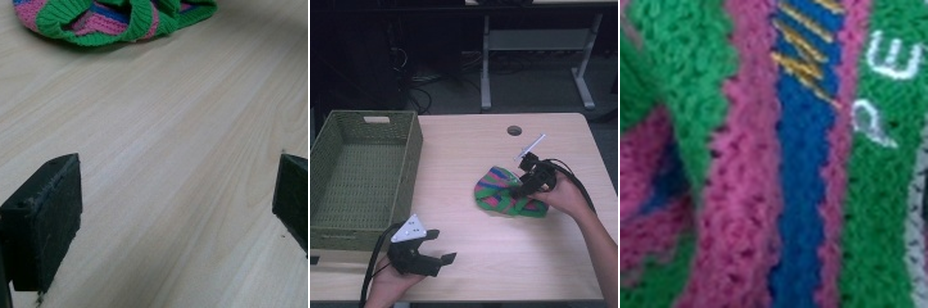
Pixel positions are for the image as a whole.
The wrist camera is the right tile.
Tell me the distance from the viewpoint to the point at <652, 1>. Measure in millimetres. Roughly 87 mm from the viewpoint.
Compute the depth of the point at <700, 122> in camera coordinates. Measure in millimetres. That's 86 mm.
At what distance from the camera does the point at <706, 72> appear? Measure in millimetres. Roughly 87 mm from the viewpoint.
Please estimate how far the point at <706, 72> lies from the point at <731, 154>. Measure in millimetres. 12 mm or so.
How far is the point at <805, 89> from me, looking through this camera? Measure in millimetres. Around 95 mm.
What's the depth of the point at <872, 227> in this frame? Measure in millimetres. That's 95 mm.
